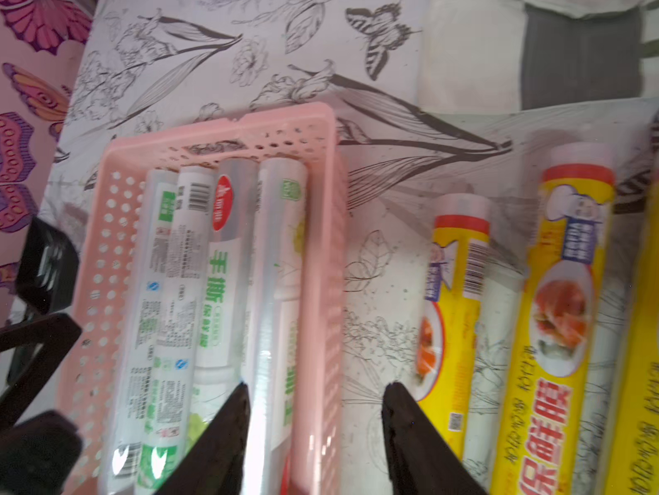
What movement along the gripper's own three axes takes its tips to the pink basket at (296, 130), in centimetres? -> left 2.1cm, up 6.0cm, forward 18.6cm
